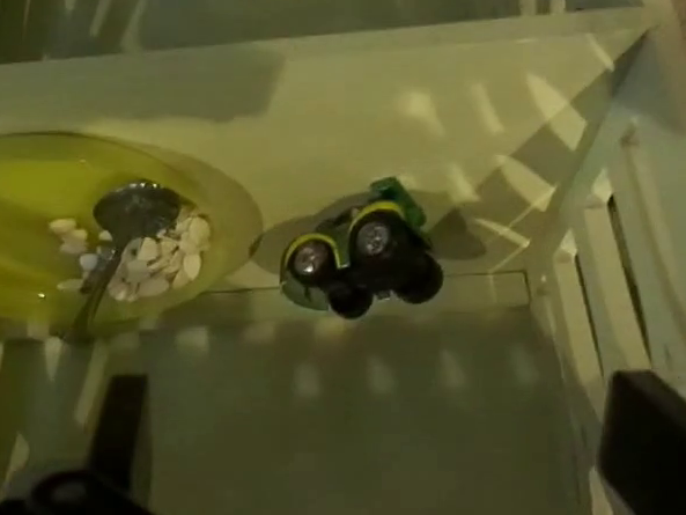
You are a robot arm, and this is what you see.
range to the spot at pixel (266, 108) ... 386mm
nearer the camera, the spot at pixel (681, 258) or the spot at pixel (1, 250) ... the spot at pixel (681, 258)
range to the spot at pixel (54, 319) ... 511mm
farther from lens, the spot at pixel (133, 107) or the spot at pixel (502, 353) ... the spot at pixel (502, 353)
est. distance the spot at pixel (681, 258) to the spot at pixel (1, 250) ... 337mm
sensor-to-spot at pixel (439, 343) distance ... 547mm
